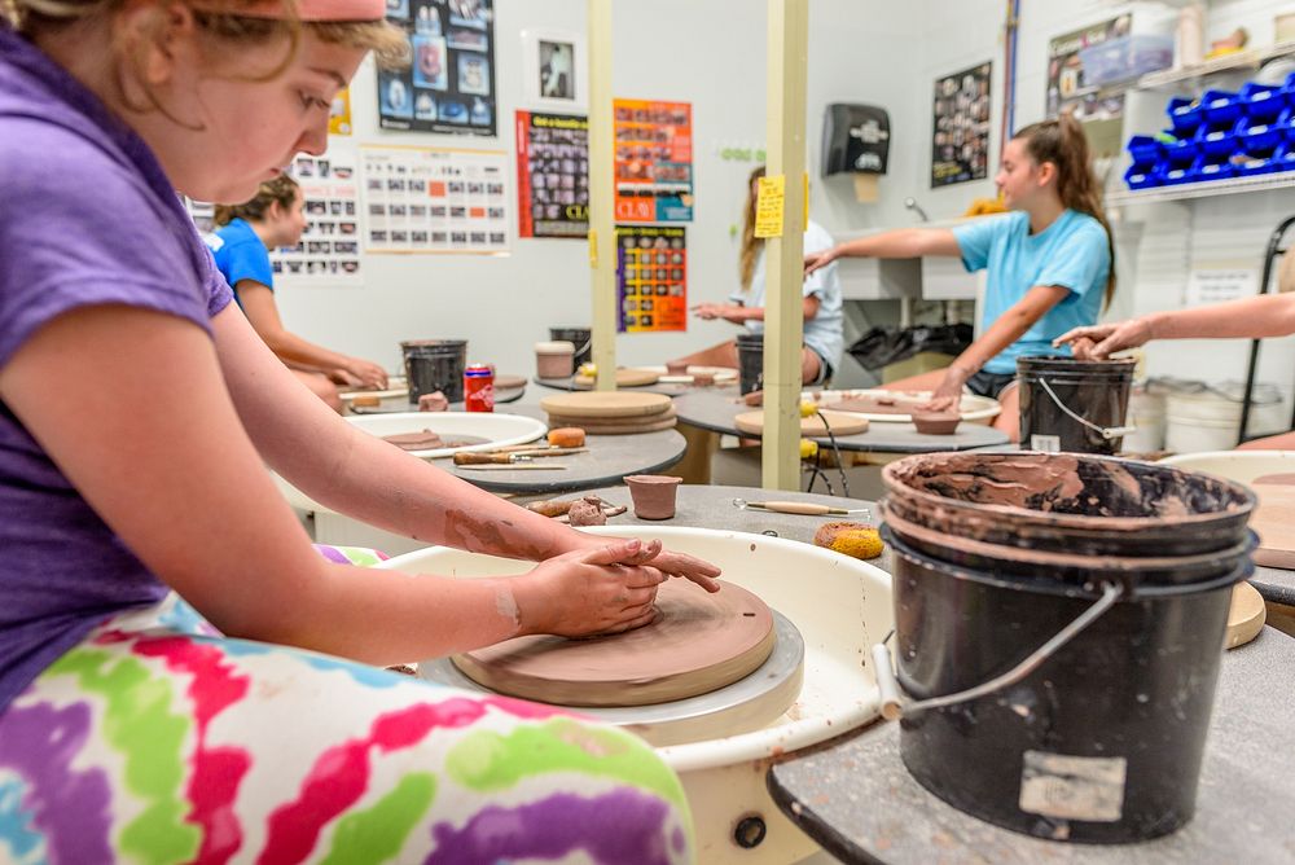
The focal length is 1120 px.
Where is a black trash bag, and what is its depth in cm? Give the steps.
Pixel: (908, 343)
Opposite edges: (846, 350), (970, 334)
Size in pixels = √((970 − 846)² + (350 − 334)²) = 125 px
True size ≈ 46.9 cm
Distance from the camera = focal length × true size ÷ size in pixels = 1120 × 46.9 ÷ 125 = 420.2 cm
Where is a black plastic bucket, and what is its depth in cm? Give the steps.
Pixel: (1078, 690)
Opposite edges: (1000, 457), (1113, 842)
Size in pixels = √((1113 − 1000)² + (842 − 457)²) = 401 px
True size ≈ 29.0 cm
Distance from the camera = focal length × true size ÷ size in pixels = 1120 × 29.0 ÷ 401 = 81.0 cm
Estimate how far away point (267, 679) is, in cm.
79.0
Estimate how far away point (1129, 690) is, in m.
0.794
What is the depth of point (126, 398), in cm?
74.9
